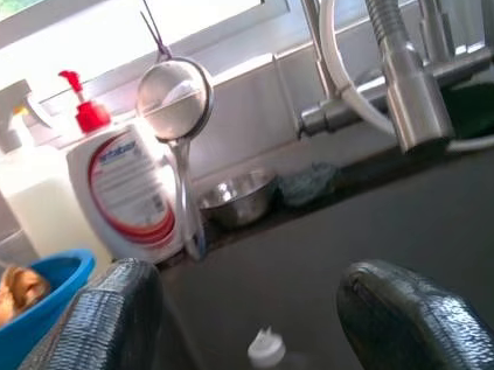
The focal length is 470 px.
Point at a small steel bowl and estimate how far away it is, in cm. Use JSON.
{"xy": [237, 201], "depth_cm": 43.8}
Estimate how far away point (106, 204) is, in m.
0.43
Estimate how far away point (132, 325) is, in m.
0.07
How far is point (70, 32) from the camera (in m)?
0.47
